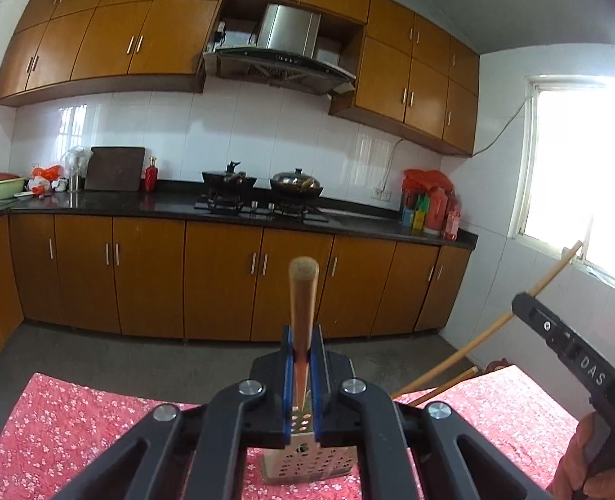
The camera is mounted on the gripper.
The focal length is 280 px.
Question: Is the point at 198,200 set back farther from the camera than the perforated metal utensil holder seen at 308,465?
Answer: Yep.

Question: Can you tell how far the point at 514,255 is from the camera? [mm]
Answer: 1465 mm.

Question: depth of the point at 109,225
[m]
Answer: 1.066 m from the camera.

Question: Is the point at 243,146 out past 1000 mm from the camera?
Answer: Yep.

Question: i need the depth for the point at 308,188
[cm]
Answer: Approximately 152.0 cm.

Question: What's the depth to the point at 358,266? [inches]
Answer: It's 60.9 in away.

